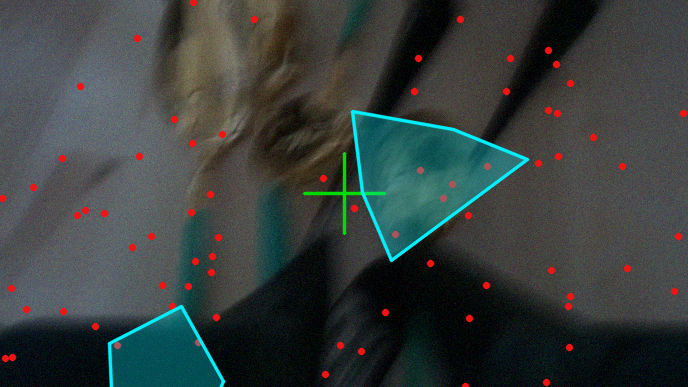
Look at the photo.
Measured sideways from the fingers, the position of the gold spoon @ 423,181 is 15mm to the right.
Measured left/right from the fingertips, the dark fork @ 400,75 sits 13mm to the right.
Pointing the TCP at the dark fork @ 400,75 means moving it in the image up.
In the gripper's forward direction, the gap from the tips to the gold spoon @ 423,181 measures 9mm.
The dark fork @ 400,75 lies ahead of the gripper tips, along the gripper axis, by 53mm.
